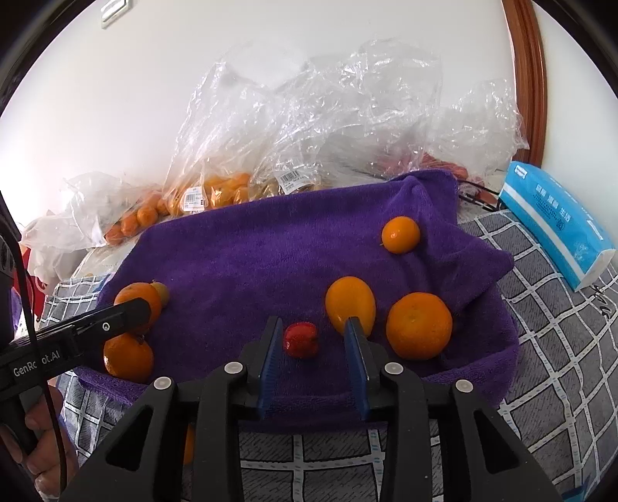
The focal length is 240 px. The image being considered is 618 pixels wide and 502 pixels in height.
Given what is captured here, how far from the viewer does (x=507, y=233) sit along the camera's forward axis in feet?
0.61

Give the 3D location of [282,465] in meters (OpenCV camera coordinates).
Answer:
(-0.017, 0.112, 0.095)

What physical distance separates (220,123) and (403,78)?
0.26 m

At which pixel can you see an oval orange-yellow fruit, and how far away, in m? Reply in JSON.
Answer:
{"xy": [350, 305], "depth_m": 0.139}

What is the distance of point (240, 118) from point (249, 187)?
0.12 m

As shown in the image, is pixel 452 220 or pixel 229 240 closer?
pixel 452 220

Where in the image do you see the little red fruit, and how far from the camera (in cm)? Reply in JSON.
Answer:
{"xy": [301, 340], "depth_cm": 13.3}

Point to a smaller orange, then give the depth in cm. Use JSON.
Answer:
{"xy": [400, 234], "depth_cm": 18.7}

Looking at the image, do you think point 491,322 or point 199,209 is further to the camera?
point 199,209

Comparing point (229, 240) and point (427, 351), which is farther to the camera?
point (229, 240)

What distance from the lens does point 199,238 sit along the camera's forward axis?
9.86 inches

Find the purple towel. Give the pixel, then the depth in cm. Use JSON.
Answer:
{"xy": [270, 263], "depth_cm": 21.6}

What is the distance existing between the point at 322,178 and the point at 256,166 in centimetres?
11.9

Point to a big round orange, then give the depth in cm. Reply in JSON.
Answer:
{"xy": [419, 326], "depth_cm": 11.6}

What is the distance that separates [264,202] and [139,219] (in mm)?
271

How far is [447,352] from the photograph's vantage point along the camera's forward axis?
122 millimetres

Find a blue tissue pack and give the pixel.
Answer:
(556, 228)

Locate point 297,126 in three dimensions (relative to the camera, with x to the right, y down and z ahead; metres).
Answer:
(-0.019, -0.167, 0.257)

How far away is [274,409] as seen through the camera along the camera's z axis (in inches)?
3.68

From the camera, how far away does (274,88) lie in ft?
0.96

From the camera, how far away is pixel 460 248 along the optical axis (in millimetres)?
149

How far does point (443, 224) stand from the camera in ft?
0.56

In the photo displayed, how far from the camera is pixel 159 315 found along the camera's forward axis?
183mm
